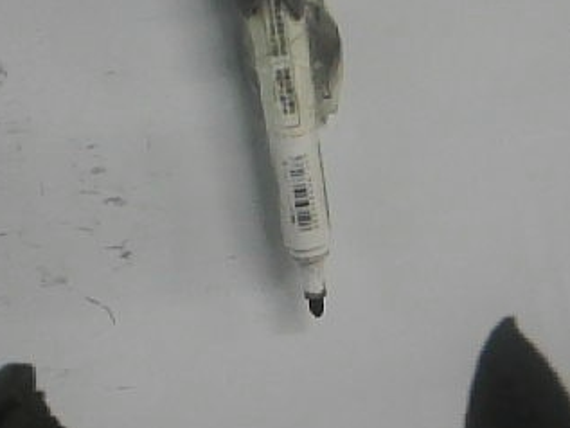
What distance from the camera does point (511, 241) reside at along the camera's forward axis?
0.299 m

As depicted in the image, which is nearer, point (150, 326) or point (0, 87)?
point (0, 87)

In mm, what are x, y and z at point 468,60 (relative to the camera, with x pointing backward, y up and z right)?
(-277, 48, 57)

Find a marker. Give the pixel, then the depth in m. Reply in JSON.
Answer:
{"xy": [288, 107], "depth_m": 0.253}

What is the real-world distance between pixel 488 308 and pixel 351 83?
0.093 meters

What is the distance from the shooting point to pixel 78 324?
11.51 inches

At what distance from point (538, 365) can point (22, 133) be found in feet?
0.652

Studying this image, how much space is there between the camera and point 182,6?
0.262 meters

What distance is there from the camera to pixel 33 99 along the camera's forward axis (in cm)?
26.6

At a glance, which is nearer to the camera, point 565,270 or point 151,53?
point 151,53

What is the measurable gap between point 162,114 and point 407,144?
3.08 inches

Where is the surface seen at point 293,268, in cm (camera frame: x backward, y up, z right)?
(-29.5, -1.8, 0.3)

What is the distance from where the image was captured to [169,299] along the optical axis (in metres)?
0.293

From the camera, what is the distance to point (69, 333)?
0.293 meters

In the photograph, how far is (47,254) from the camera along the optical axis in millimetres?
283

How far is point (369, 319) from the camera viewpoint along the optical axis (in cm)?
30.3

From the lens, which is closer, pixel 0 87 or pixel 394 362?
pixel 0 87

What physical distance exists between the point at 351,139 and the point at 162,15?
2.75 inches
